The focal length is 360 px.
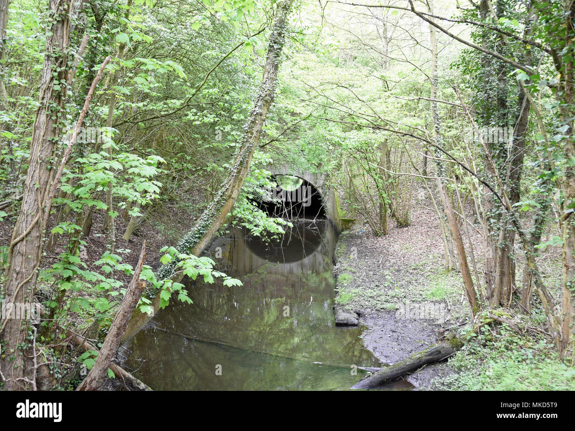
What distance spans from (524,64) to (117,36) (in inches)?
190

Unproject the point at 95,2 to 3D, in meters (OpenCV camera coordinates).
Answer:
(-2.02, -2.25, 3.77)

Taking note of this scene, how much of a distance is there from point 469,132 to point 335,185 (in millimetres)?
8016

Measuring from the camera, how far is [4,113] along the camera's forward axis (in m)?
5.07

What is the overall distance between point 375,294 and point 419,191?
7244 mm

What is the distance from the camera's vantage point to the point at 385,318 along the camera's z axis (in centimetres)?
734

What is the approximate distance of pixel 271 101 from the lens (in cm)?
635

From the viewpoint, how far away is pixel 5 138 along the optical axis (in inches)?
233

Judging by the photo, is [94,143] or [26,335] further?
[94,143]

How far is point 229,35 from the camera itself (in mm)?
7834

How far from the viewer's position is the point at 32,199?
3.17 metres

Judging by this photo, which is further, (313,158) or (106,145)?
(313,158)

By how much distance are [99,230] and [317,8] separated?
8391 millimetres

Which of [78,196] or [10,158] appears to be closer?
[78,196]

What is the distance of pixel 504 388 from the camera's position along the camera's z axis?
11.7 ft

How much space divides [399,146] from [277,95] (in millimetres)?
4532

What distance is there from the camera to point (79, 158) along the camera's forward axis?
3641mm

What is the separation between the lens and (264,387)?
5367 mm

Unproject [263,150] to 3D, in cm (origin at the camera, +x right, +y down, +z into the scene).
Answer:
(-68, -182, 1002)

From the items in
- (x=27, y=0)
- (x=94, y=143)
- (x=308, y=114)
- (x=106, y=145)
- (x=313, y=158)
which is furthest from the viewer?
(x=313, y=158)

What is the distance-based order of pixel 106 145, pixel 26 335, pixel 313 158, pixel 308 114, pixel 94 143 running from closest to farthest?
pixel 26 335 → pixel 106 145 → pixel 94 143 → pixel 308 114 → pixel 313 158

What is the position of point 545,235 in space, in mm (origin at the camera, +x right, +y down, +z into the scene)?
(4090, 319, 5695)
